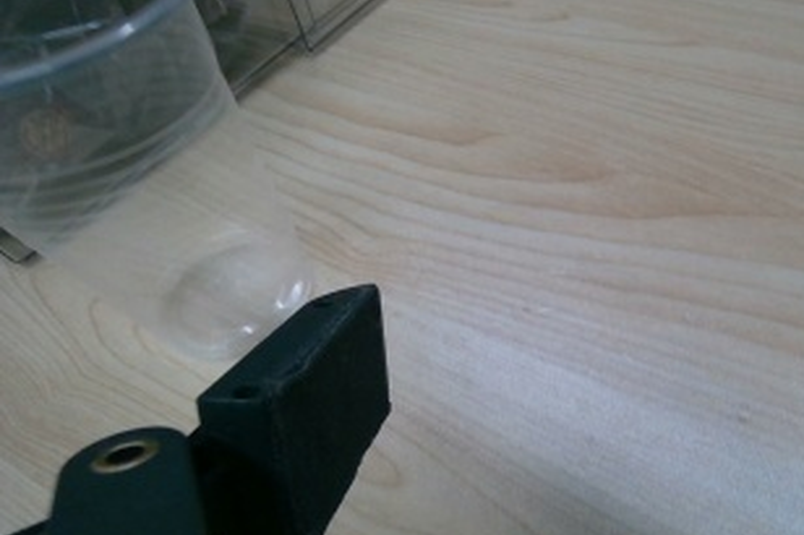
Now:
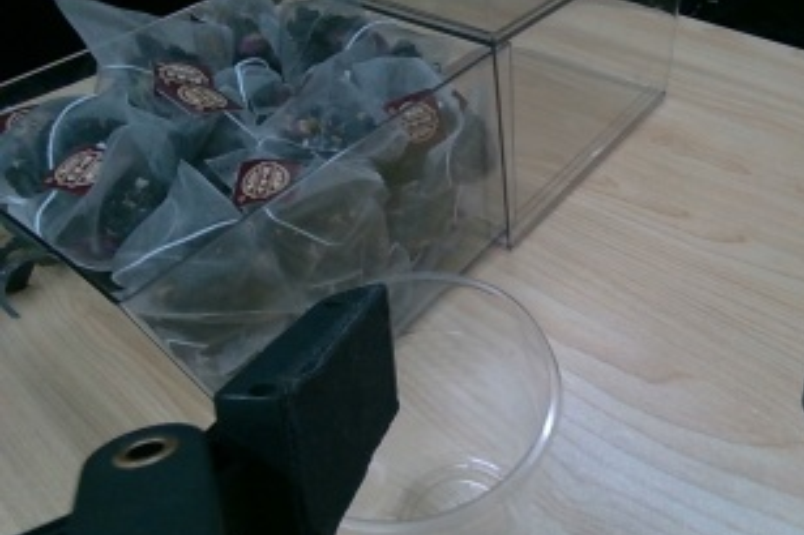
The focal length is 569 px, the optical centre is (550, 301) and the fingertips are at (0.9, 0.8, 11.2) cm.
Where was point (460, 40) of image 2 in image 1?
out of view
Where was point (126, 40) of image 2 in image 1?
out of view
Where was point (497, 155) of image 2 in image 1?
out of view
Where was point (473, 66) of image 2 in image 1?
out of view
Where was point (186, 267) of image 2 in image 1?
out of view
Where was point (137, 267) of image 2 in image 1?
out of view
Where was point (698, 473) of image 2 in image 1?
[504, 213]
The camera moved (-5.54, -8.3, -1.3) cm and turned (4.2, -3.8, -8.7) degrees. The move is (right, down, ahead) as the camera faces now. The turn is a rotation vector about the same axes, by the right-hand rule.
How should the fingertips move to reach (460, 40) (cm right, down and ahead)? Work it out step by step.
Same point in image 1: out of view, so can't triangulate
Estimated depth ≈ 22.1 cm
Right of the camera = (x - centre x) · depth / focal length = (460 - 550) · 22.1 / 569 = -3.5 cm
Down from the camera = (y - centre y) · depth / focal length = (40 - 301) · 22.1 / 569 = -10.1 cm
From the fingertips = (right, down, depth) - fingertips = (-3.5, -10.1, 22.1) - (0.9, 0.8, 11.2) = (-4.4, -10.9, 10.9) cm
Is that point where the fingertips would close? no
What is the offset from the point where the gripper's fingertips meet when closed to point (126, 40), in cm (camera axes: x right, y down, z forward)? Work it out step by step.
Same point in image 1: out of view, so can't triangulate
Estimated depth ≈ 21.6 cm
Right of the camera ≈ -16.3 cm
Down from the camera ≈ -10.1 cm
From the fingertips = (right, down, depth) - fingertips = (-16.3, -10.1, 21.6) - (0.9, 0.8, 11.2) = (-17.2, -10.9, 10.4) cm
Is that point where the fingertips would close? no
